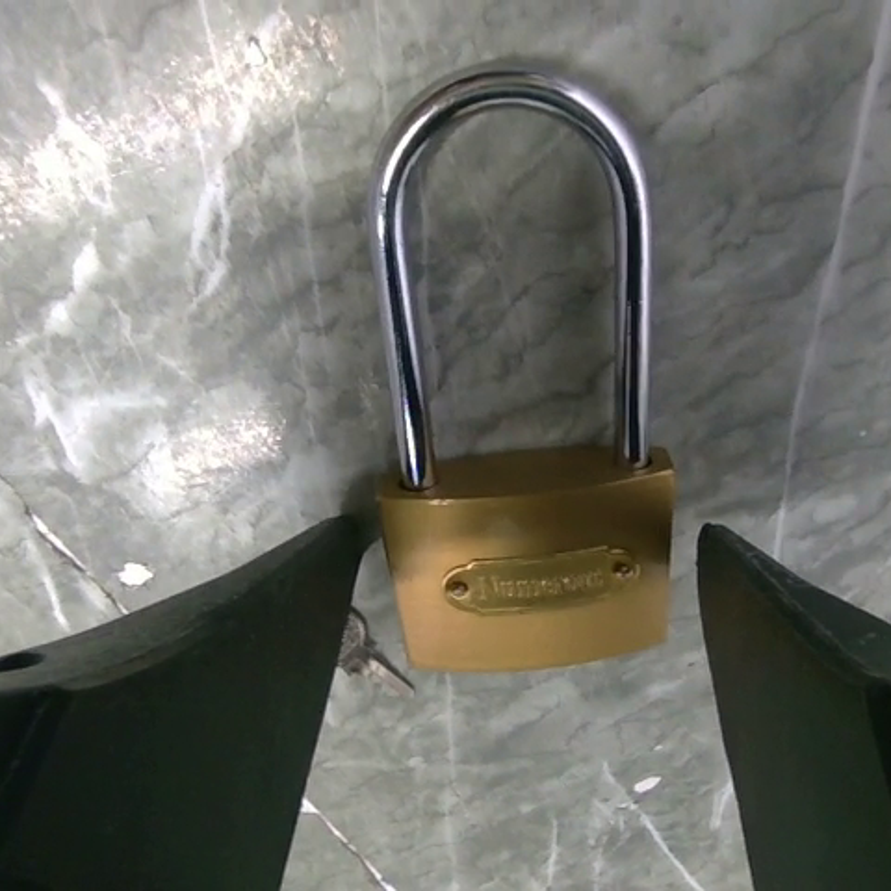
Question: If the arm slides the brass padlock at (x=526, y=555) to the right in the image, does that move it toward or away from the thin metal key at (x=361, y=658)?
Answer: away from

Question: Would the brass padlock at (x=526, y=555) have to move rightward in the image to sit directly above or below the thin metal key at (x=361, y=658)?
Answer: no

